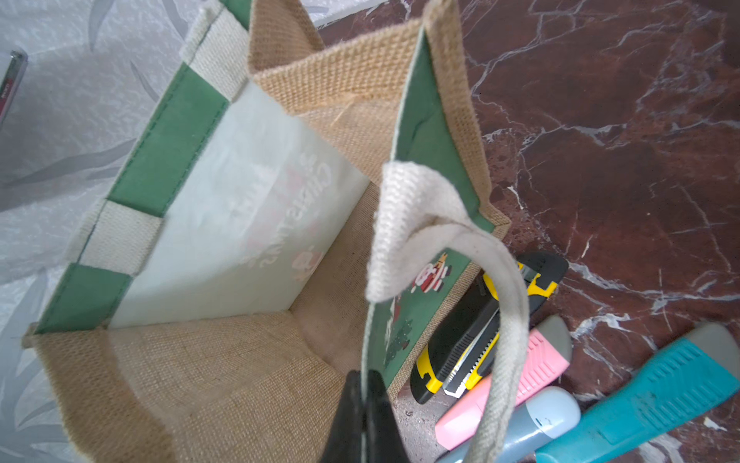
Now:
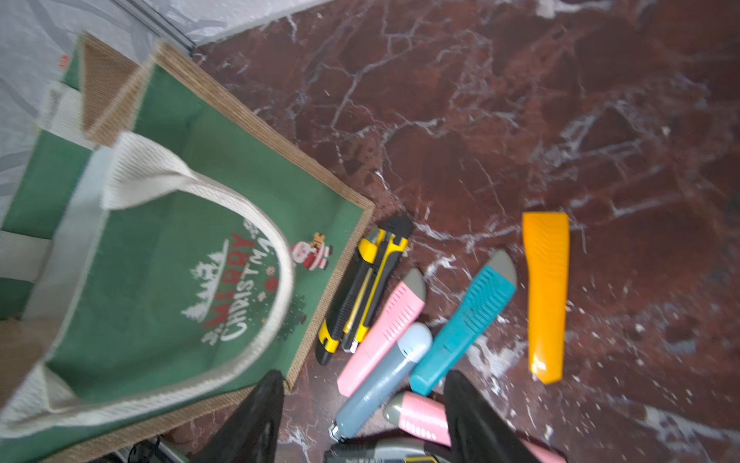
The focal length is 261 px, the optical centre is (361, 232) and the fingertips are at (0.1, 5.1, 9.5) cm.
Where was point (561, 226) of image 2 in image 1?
out of view
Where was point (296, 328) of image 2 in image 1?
[398, 354]
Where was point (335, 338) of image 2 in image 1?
[441, 378]
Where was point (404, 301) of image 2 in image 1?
[539, 356]
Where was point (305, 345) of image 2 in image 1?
[403, 373]
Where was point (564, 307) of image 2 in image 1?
out of view
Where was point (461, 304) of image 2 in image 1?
[633, 382]
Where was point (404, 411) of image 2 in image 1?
out of view
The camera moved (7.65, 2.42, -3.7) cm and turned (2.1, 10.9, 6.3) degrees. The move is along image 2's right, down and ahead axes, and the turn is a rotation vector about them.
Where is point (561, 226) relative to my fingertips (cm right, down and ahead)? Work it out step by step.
Same point in image 1: out of view, so can't triangulate
Depth ≈ 23.1 cm
Right of the camera = (x − centre x) × depth ÷ focal length = (561 − 361) × 23.1 ÷ 261 = 17.7 cm
Down from the camera = (y − centre y) × depth ÷ focal length = (226 − 232) × 23.1 ÷ 261 = -0.5 cm
From the fingertips = (right, down, depth) − fingertips = (17.7, -0.5, 23.1) − (0.1, 5.1, 9.5) = (17.6, -5.6, 13.6) cm
If I closed now, would that point be between the fingertips? no
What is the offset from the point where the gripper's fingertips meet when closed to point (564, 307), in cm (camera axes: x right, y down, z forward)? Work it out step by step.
Same point in image 1: out of view, so can't triangulate
Depth ≈ 22.5 cm
Right of the camera ≈ 17.6 cm
Down from the camera ≈ 6.0 cm
From the fingertips = (right, down, depth) − fingertips = (17.6, 6.0, 22.5) − (0.1, 5.1, 9.5) = (17.5, 0.9, 13.0) cm
If I closed now, would that point be between the fingertips? no
